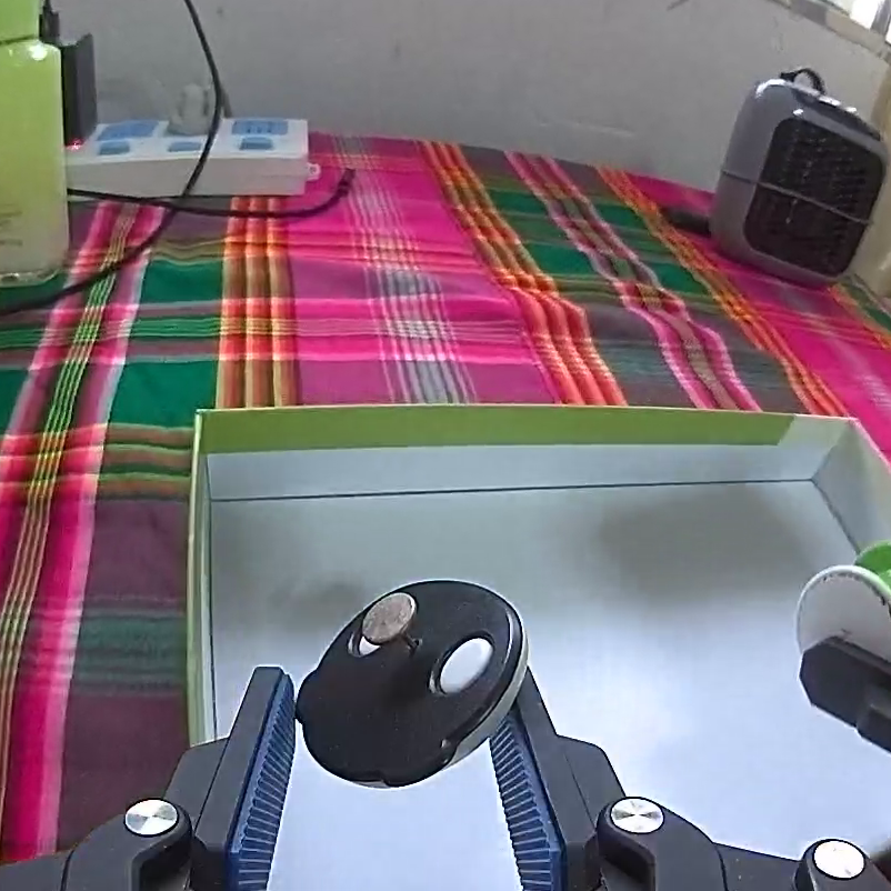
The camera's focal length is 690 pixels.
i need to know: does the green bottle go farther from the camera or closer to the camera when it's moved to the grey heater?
Farther.
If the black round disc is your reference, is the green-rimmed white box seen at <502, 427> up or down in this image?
Up.
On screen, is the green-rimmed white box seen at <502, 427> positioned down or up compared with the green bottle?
Down.
